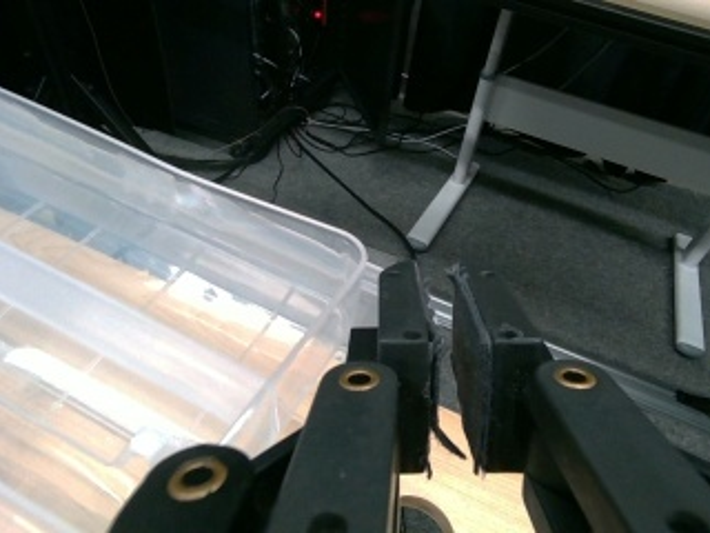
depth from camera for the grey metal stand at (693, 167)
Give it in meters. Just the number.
1.22
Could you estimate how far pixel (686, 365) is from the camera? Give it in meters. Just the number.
1.15
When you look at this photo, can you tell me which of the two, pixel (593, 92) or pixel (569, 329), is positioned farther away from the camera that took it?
pixel (593, 92)
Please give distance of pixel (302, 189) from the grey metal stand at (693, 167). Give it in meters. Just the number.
1.11
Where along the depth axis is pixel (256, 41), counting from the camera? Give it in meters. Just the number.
1.37
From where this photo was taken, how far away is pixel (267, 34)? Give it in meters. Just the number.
1.46
